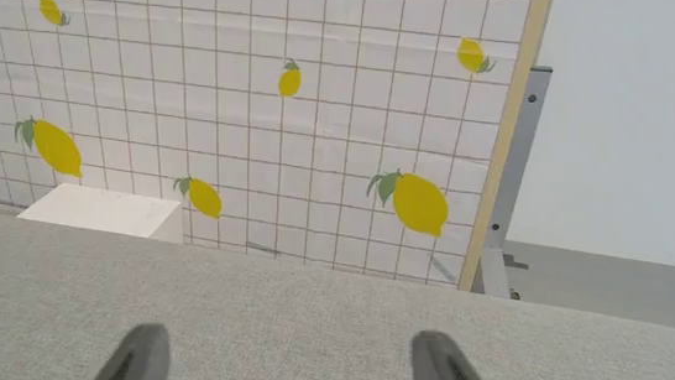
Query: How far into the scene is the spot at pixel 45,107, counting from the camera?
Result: approximately 38.3in
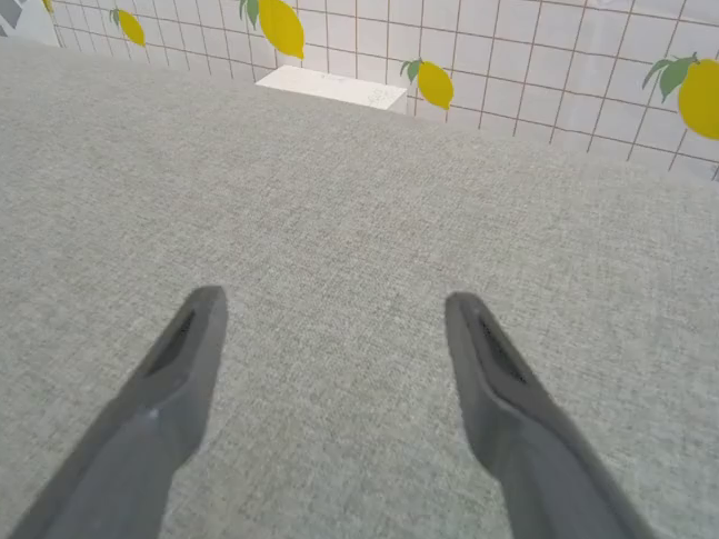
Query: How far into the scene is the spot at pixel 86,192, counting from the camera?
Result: approximately 8.5in
